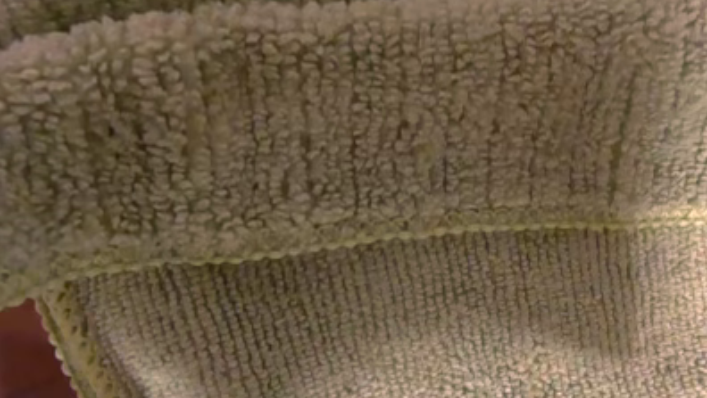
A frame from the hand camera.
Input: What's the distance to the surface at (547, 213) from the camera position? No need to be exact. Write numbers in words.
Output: Ninety-six millimetres
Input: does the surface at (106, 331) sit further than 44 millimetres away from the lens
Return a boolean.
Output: True
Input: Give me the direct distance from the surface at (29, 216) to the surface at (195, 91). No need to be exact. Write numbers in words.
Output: Twenty-eight millimetres
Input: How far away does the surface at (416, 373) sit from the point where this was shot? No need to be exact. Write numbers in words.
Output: One hundred two millimetres
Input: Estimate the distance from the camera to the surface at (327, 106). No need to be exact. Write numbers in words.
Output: Eighty-four millimetres
